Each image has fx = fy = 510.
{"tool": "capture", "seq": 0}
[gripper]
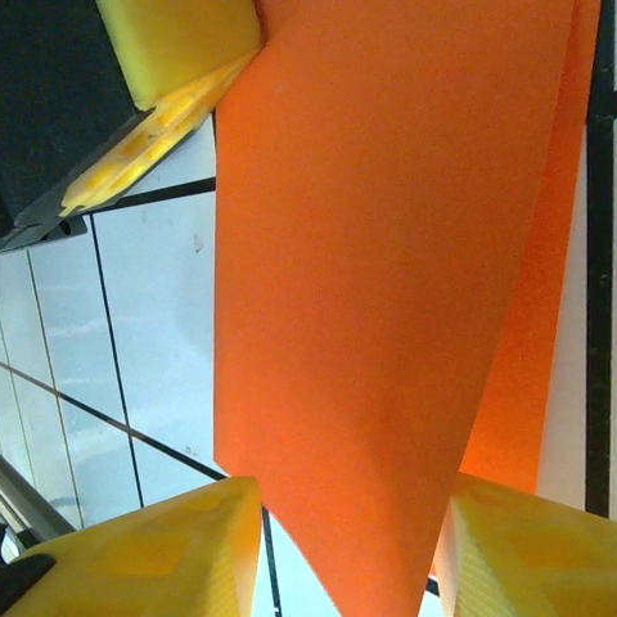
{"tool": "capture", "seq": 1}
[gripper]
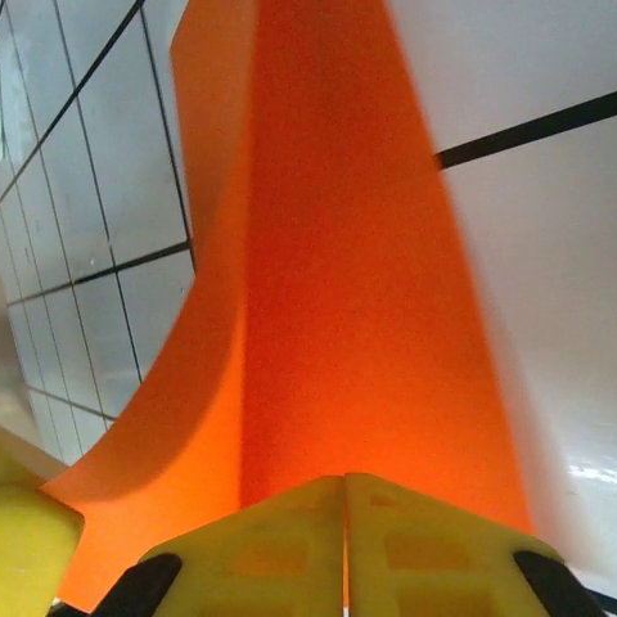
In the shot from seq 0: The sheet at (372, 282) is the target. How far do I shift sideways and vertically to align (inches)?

0.3 inches right, 1.1 inches up

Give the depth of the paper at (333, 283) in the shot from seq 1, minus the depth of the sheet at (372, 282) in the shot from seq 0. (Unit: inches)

1.2 inches

